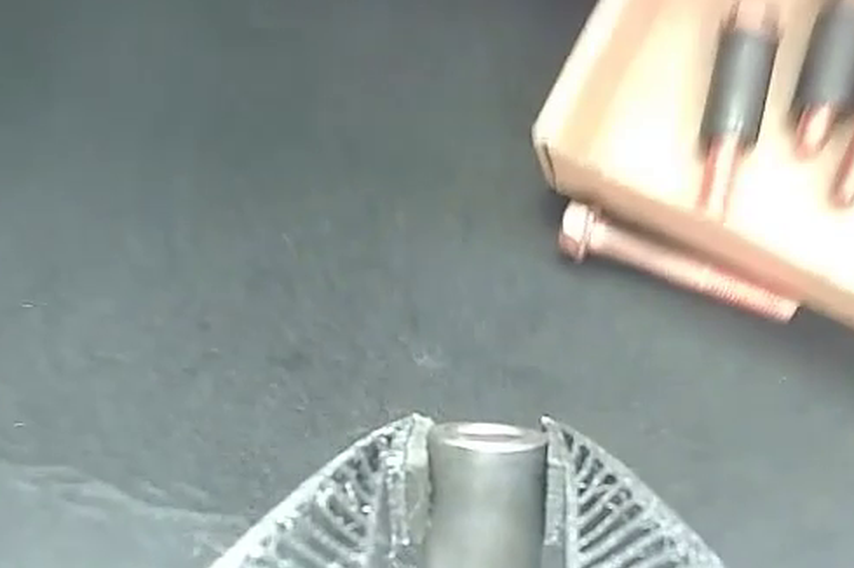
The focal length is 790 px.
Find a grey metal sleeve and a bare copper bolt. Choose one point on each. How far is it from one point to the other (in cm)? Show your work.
Grey metal sleeve: at (483, 567), depth ~ 12.1 cm
Bare copper bolt: at (675, 263), depth ~ 24.8 cm
Gap across the image ~ 8.1 cm
Depth gap = 24.8 - 12.1 = 12.7 cm
Straight-line distance = sqrt(gap across the image**2 + depth gap**2) = sqrt(8.1**2 + 12.7**2) = 15.1 cm
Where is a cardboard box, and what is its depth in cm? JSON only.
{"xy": [649, 82], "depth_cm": 26.0}
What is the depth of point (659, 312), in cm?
26.1
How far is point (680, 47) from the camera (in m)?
0.26
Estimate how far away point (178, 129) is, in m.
0.30
